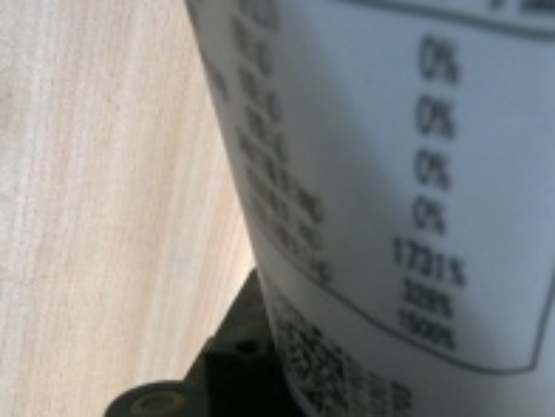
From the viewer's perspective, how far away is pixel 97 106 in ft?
0.633

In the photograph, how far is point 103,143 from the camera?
19.7cm

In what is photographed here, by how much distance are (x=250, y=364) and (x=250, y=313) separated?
1.3 cm

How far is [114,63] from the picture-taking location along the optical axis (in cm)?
19.3

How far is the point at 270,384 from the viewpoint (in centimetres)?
7.9

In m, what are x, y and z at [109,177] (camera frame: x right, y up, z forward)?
(-0.050, 0.009, 0.202)

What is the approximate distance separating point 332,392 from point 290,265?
0.058 ft

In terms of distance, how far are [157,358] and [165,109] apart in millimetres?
93

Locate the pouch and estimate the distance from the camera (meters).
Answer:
[454,205], 0.045 meters

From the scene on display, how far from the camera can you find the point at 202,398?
72 mm

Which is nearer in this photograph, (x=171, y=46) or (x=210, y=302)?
(x=171, y=46)

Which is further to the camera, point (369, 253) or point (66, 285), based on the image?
point (66, 285)

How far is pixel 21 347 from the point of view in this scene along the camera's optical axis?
198 millimetres

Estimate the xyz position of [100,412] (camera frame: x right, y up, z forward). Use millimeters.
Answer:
(-62, -73, 227)

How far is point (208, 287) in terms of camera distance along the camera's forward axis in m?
0.247

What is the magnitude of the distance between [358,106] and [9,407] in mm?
192

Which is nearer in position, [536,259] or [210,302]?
[536,259]

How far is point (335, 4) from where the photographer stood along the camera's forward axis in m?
0.042
